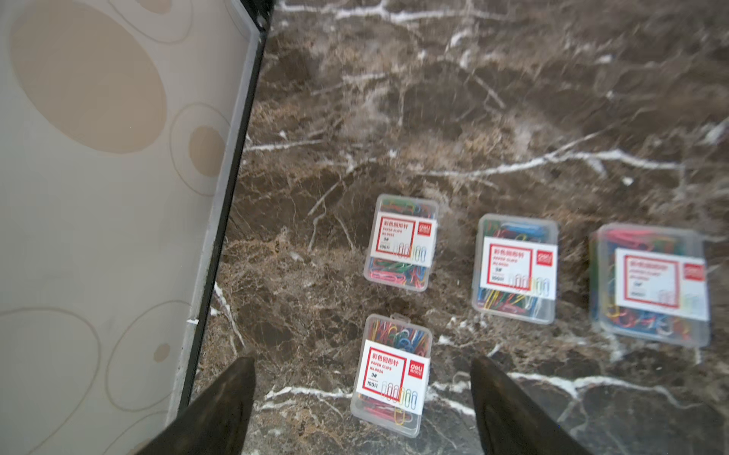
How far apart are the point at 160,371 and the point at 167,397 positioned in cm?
3.3

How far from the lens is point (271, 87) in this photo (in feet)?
0.976

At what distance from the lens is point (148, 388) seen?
0.871 ft

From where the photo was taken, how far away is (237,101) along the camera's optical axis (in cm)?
35.5

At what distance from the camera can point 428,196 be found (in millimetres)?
232

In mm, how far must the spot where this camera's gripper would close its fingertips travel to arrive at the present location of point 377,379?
108

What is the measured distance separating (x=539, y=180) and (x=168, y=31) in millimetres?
384

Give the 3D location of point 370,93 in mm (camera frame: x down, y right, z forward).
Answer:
(-131, 10, 267)

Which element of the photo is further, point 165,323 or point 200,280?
point 200,280

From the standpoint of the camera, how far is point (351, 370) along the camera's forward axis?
0.217 metres

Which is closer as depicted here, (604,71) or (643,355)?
(643,355)

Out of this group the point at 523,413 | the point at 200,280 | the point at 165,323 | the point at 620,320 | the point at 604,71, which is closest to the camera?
the point at 523,413

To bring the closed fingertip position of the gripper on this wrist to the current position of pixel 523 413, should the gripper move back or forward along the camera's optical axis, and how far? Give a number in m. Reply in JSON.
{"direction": "back", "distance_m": 0.028}

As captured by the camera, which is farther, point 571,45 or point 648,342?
point 571,45

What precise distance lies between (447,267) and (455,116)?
0.134 meters

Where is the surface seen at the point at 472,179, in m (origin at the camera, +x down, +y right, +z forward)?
(-0.040, 0.099, 0.226)

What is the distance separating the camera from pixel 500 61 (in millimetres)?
243

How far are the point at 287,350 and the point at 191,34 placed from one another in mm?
337

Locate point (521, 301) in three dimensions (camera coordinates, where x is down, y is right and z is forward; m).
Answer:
(0.049, 0.112, 0.178)

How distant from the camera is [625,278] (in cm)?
16.8

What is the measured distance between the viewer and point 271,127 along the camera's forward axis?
0.939 ft

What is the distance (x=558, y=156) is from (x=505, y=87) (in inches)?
2.99

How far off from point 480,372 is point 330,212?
18.6 cm

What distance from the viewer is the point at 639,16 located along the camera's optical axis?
0.731ft

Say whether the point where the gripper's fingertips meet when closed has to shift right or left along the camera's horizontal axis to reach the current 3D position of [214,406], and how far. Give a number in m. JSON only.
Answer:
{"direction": "left", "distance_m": 0.041}

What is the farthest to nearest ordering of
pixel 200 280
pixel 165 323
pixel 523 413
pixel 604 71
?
pixel 200 280, pixel 165 323, pixel 604 71, pixel 523 413

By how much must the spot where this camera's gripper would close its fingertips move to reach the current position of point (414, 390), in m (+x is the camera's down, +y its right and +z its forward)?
(0.058, 0.037, 0.085)
